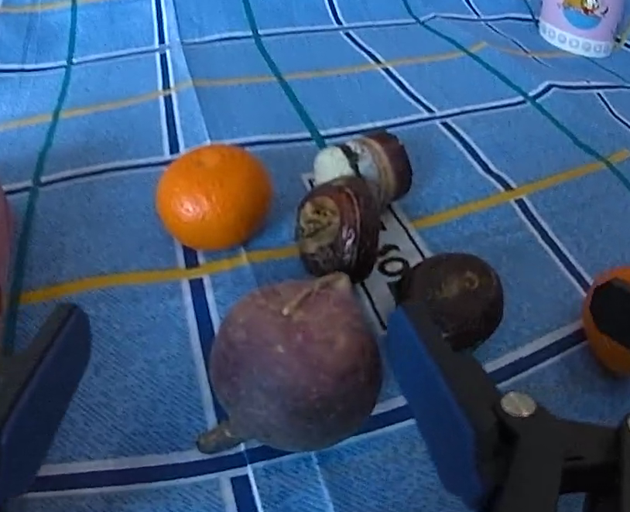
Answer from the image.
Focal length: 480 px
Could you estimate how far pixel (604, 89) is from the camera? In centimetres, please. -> Approximately 31cm.
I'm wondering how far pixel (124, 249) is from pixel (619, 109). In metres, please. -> Approximately 0.35m.
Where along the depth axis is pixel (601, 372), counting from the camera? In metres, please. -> Approximately 0.15m.
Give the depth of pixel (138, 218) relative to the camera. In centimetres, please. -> Approximately 20cm.
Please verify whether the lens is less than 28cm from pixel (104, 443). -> Yes.
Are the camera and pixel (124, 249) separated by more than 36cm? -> No.
